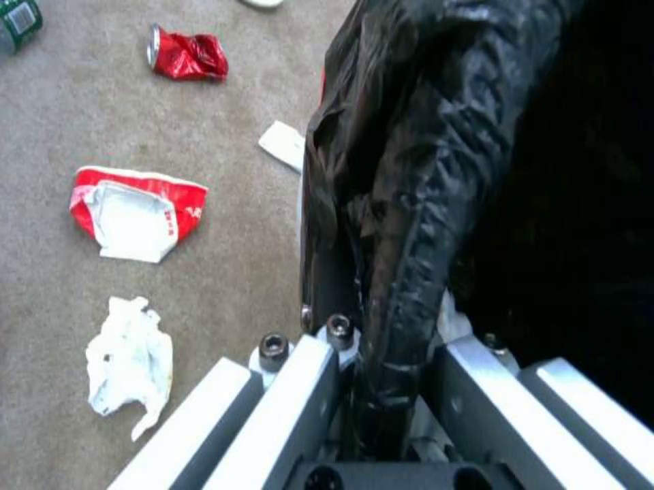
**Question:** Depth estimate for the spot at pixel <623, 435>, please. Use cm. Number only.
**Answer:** 6.7

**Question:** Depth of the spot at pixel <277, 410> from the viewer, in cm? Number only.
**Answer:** 7.4

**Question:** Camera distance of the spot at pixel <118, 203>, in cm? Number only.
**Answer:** 41.2

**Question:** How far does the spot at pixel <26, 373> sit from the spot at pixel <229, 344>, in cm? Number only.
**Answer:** 20.6

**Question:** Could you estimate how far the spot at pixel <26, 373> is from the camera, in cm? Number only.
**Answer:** 34.5

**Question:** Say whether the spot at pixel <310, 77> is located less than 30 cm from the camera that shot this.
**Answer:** No.

